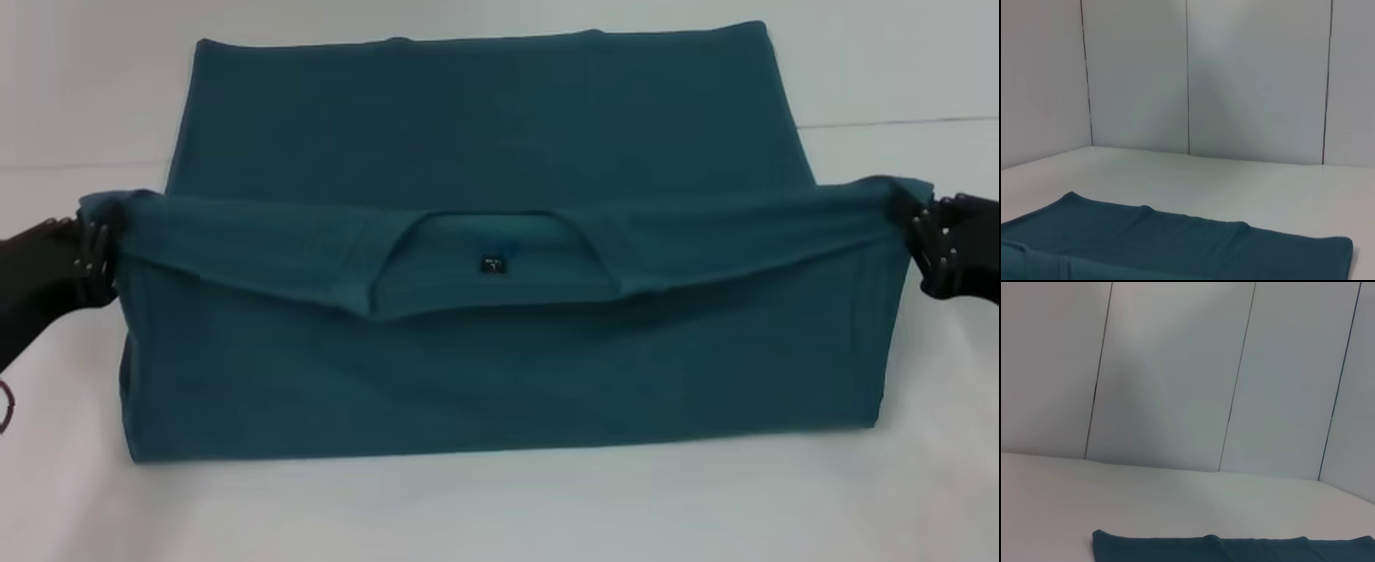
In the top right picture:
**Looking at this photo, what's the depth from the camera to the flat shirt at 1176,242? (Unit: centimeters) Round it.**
Approximately 54 centimeters

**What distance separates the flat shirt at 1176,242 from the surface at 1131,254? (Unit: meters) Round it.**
Approximately 0.07 meters

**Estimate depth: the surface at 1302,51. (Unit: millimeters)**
Approximately 935 millimeters

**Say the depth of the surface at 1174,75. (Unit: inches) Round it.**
Approximately 43 inches

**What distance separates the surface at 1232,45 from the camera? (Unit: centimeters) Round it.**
Approximately 101 centimeters

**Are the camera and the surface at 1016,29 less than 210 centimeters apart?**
Yes

